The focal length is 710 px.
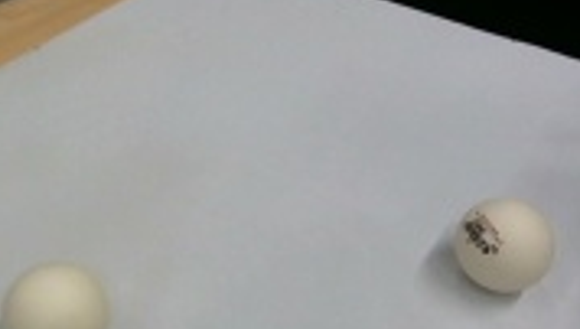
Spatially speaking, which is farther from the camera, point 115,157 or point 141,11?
point 141,11

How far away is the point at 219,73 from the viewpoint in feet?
1.43

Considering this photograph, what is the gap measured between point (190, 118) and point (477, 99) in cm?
17.4

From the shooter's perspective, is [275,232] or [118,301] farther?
[275,232]

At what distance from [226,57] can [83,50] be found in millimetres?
93

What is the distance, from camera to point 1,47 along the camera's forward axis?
1.565 ft

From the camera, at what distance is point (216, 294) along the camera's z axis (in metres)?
0.30

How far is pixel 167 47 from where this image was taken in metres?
0.46

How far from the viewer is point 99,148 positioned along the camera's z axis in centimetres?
37.0

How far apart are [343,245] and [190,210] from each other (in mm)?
74

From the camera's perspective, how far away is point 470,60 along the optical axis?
470 mm

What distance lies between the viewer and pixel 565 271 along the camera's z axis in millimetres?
335

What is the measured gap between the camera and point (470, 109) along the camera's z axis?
429 mm

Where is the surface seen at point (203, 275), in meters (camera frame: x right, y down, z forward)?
(-0.039, 0.048, 0.311)

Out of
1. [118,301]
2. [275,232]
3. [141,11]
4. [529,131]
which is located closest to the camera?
[118,301]

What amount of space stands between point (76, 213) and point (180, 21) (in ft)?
0.64

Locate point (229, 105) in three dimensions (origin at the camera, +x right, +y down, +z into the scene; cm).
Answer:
(-3.6, -3.4, 40.9)

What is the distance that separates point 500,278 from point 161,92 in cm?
21.5

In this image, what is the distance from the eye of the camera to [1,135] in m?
0.37

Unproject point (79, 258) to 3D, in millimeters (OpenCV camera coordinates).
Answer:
(-94, 42, 311)

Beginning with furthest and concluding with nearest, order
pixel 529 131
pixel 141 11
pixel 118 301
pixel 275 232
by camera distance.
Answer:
pixel 141 11, pixel 529 131, pixel 275 232, pixel 118 301

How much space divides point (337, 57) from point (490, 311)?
20.6 cm

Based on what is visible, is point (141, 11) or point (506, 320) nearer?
point (506, 320)
